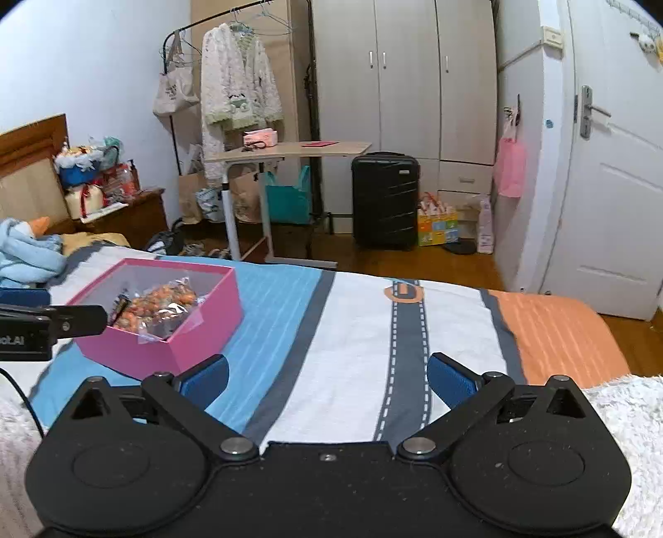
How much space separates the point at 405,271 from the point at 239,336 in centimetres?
116.8

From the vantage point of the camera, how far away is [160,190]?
1.317m

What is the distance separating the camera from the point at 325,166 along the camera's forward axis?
1730 millimetres

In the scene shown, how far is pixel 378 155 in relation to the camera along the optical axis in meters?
1.527

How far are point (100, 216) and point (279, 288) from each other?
973mm

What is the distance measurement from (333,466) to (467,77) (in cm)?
190.0

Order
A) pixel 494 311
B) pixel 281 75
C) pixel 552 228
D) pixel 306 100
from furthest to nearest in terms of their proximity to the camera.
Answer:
pixel 306 100 → pixel 281 75 → pixel 552 228 → pixel 494 311

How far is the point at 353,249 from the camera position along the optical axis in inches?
69.39

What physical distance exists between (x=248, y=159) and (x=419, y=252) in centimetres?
110.0

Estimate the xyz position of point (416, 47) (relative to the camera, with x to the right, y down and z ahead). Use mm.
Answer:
(491, -1313, 1263)

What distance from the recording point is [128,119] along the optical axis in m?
1.319

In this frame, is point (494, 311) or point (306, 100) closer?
point (494, 311)

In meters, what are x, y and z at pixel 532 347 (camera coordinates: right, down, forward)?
(0.340, 0.099, 0.422)

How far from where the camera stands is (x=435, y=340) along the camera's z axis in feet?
1.555

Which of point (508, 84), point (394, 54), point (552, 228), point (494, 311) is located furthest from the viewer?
point (394, 54)

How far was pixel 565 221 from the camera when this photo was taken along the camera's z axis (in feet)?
3.275

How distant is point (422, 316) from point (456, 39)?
1.658 meters

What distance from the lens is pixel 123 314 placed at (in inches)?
17.06

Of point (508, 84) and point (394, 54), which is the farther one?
point (394, 54)

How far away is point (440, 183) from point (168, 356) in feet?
5.704

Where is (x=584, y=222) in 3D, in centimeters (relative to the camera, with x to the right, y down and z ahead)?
(110.2, -27.6, 95.5)

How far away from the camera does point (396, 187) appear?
1529mm

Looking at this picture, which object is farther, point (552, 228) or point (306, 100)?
point (306, 100)
